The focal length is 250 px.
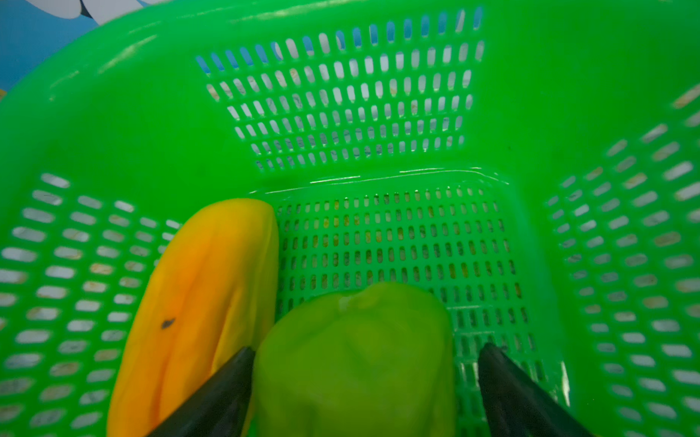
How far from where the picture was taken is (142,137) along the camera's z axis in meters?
0.130

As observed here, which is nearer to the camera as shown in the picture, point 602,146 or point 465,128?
point 602,146

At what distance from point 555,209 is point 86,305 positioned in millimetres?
218

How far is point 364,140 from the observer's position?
0.500ft

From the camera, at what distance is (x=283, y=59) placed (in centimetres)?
11.7

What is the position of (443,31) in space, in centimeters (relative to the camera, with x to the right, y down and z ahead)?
(4.0, -7.5, 10.5)

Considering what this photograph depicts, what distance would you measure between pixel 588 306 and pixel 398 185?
110 mm

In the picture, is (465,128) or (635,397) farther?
(465,128)

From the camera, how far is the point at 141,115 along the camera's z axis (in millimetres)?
126

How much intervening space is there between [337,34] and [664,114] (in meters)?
0.121

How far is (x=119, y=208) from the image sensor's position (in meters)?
0.129

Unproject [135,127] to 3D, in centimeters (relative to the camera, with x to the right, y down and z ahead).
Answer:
(-10.1, -4.1, 12.7)

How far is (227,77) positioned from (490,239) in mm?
159

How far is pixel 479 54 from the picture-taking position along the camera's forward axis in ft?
0.361

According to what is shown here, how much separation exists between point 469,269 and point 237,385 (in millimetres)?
117

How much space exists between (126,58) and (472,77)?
0.155m

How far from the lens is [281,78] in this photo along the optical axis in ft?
0.408

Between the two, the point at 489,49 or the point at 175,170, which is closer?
the point at 489,49

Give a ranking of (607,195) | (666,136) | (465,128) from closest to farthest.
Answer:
(666,136)
(607,195)
(465,128)

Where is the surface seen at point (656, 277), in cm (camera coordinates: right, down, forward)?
(10.8, 2.0, 8.2)

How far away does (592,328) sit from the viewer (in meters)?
0.106

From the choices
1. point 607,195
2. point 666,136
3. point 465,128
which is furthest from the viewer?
point 465,128

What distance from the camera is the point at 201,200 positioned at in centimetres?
16.2
